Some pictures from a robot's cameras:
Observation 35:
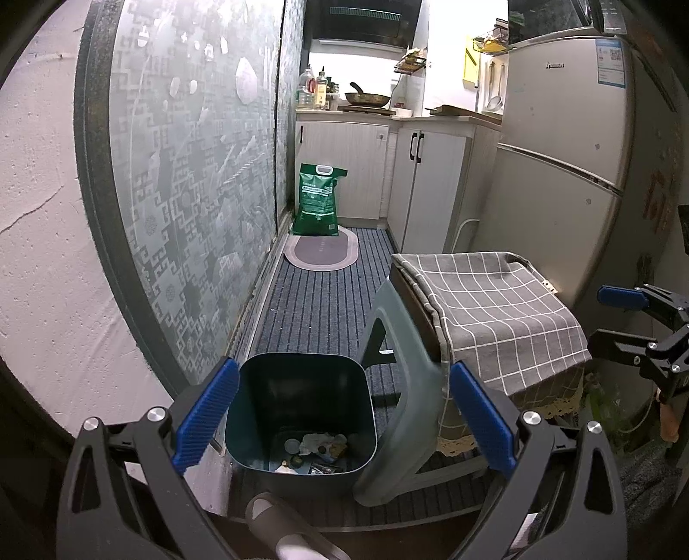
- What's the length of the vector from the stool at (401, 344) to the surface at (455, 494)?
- I get 47.2 cm.
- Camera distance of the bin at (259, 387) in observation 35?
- Somewhere near 47.3 cm.
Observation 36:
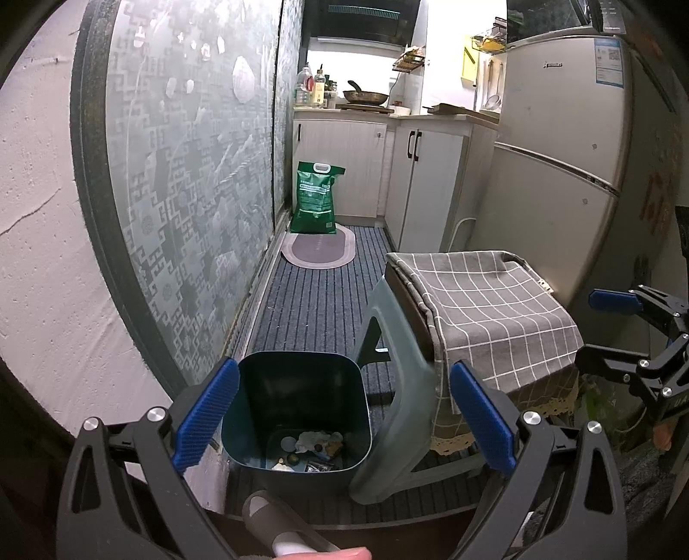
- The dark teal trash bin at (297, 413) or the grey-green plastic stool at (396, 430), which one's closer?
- The closer one is the grey-green plastic stool.
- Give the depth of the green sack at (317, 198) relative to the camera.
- It's about 145.1 cm away.
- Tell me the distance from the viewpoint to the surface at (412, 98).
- Somewhere near 137.2 cm.
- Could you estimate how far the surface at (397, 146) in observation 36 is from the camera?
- Estimated at 132.3 cm.
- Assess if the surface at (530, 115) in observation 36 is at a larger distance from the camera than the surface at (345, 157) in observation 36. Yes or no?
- no
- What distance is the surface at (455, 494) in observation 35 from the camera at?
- About 44.5 cm.
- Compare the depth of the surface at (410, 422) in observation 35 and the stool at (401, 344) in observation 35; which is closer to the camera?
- The surface at (410, 422) in observation 35 is the nearer one.
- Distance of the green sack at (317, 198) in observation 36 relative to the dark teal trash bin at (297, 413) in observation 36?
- They're about 119.6 cm apart.
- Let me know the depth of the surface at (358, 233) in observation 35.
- Approximately 161.0 cm.
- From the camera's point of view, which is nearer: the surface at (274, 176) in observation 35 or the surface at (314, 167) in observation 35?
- The surface at (274, 176) in observation 35 is nearer the lens.
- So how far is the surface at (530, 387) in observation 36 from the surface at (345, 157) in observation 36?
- About 146.9 cm.
